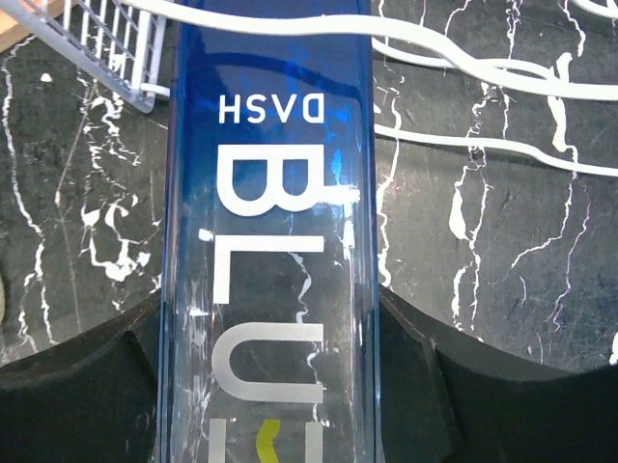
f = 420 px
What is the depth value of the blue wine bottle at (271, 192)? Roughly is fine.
11 cm.
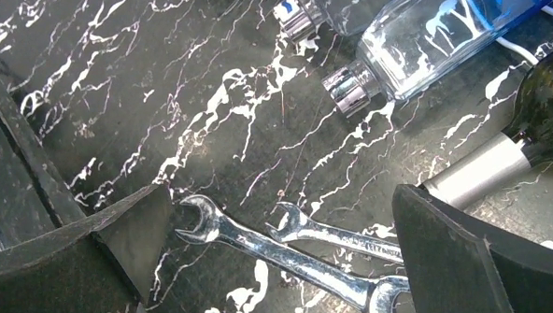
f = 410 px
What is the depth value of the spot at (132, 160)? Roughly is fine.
41 cm.
